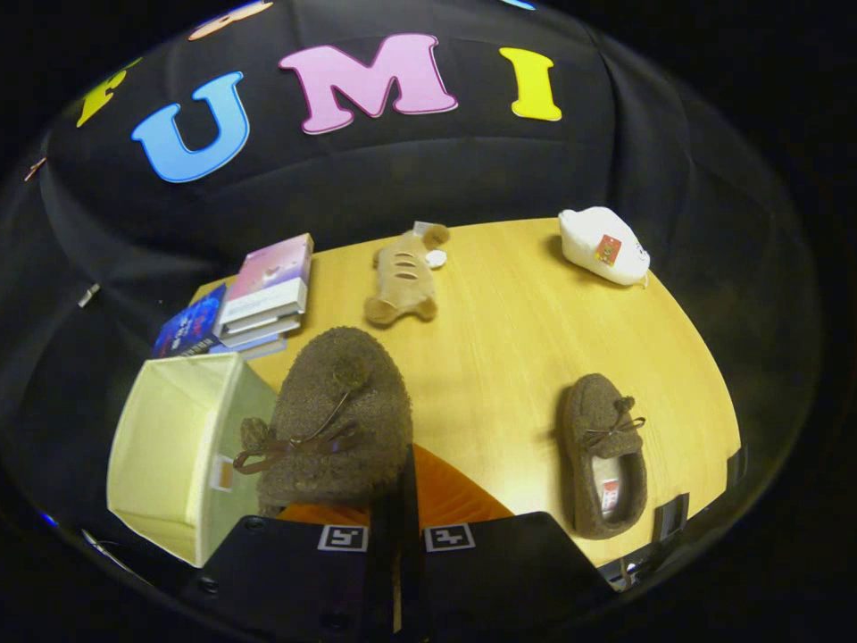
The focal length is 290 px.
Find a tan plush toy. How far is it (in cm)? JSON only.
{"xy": [403, 277], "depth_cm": 46.3}
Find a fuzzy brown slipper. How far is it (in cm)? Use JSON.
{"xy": [341, 416], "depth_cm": 12.5}
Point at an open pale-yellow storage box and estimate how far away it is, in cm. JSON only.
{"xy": [170, 447], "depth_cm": 29.9}
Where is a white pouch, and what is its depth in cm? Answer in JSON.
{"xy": [604, 246], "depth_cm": 37.1}
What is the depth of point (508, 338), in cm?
41.2
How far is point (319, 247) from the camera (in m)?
0.74
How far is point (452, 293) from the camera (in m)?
0.51
